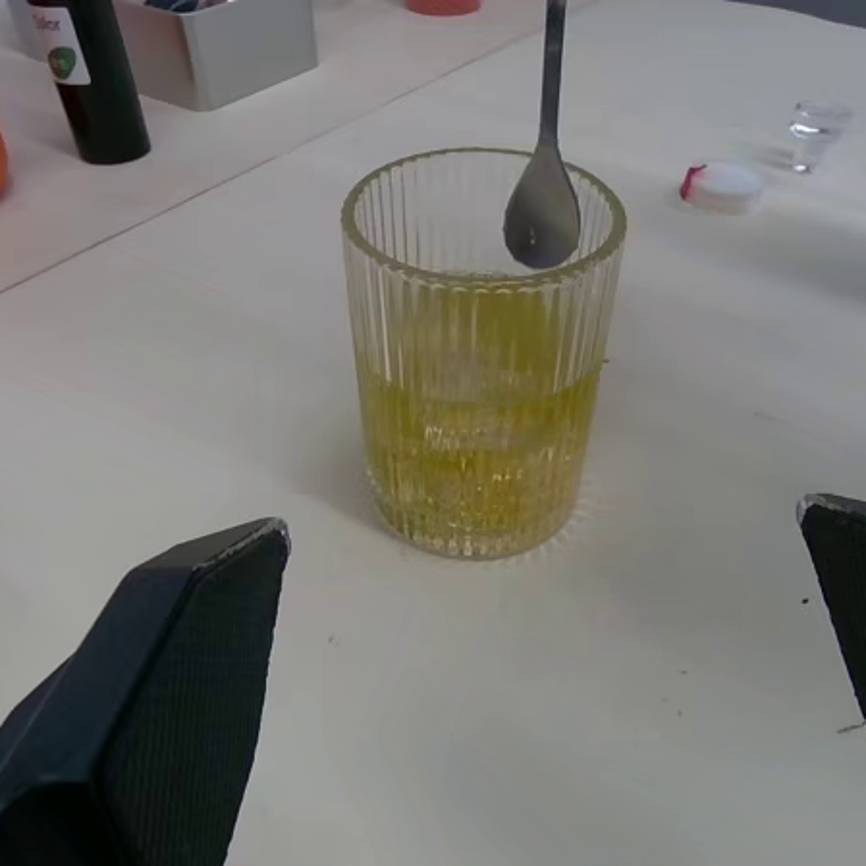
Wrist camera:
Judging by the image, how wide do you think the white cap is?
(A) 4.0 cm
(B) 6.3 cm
(A) 4.0 cm
